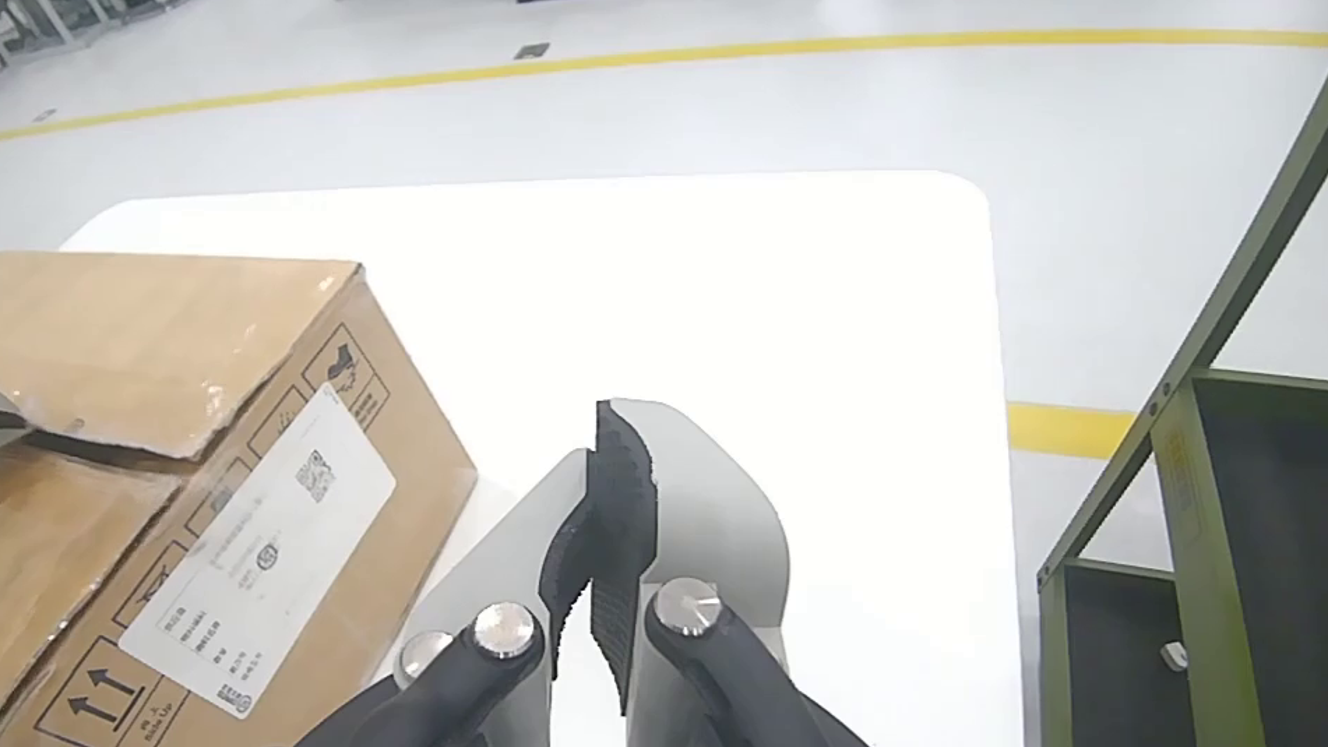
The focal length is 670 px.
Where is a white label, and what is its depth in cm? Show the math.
Position in the image: (257, 546)
Edges: (178, 683), (369, 442)
Size in pixels = √((369 − 178)² + (683 − 442)²) = 308 px
Physical size ≈ 12.9 cm
Depth = focal length × physical size ÷ size in pixels = 670 × 12.9 ÷ 308 = 28.1 cm
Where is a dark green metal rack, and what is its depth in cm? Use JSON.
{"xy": [1254, 609], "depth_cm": 43.3}
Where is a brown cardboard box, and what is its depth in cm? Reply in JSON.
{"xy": [53, 592], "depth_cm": 22.2}
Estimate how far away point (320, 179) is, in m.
2.051
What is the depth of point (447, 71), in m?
2.333
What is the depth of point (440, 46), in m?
2.495
